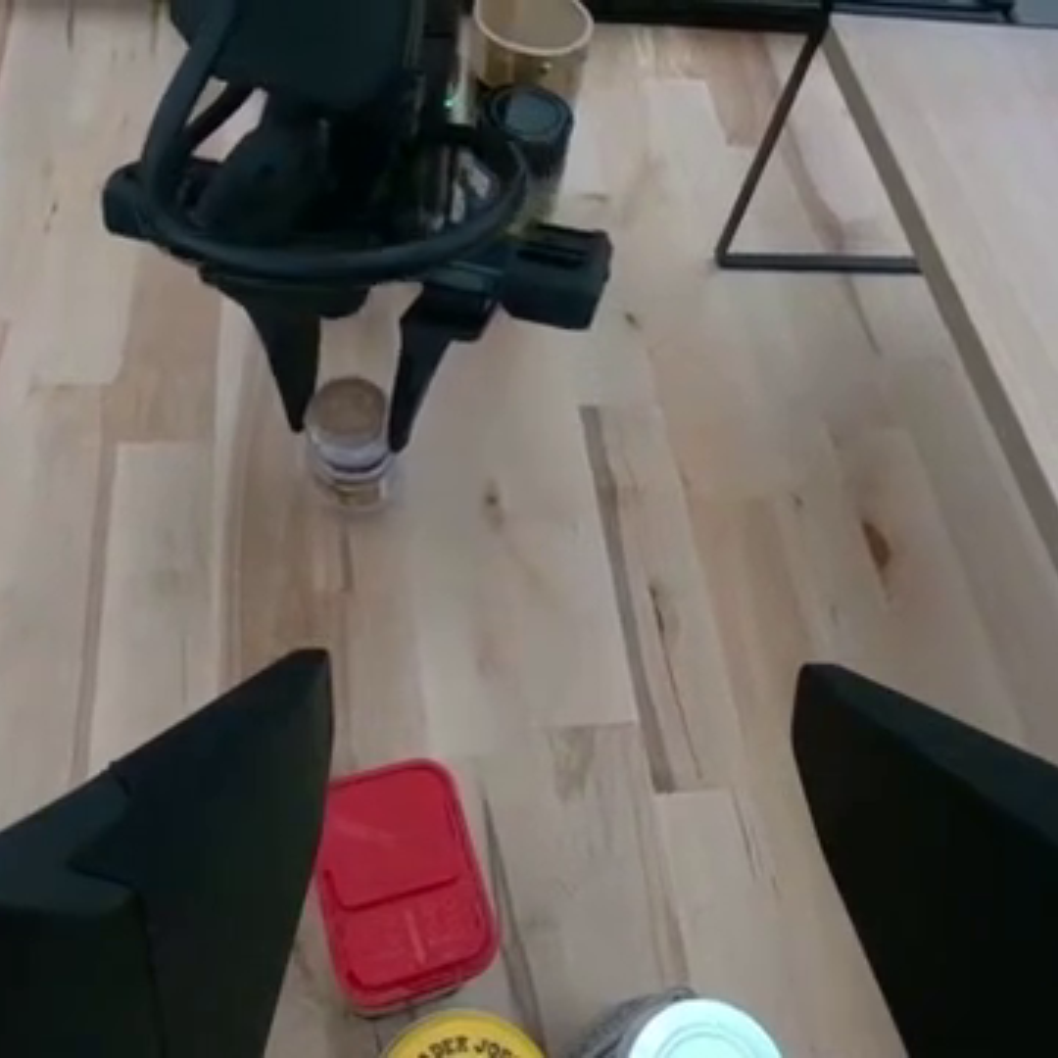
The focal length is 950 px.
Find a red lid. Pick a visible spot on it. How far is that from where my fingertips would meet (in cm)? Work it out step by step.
Where the fingertips would meet: pixel (571, 696), depth ~ 10.9 cm
Red lid: pixel (407, 912), depth ~ 27.7 cm
Forward = object depth - fingertip depth = 27.7 - 10.9 = 16.8 cm
Right of the fingertips ~ -3.2 cm
Down from the fingertips ~ 9.2 cm
Distance = sqrt(forward**2 + right**2 + down**2) = sqrt(16.8**2 + (-3.2)**2 + 9.2**2) = 19.4 cm
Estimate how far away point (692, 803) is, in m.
0.387
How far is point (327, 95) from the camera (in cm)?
23.4
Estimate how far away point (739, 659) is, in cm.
42.1
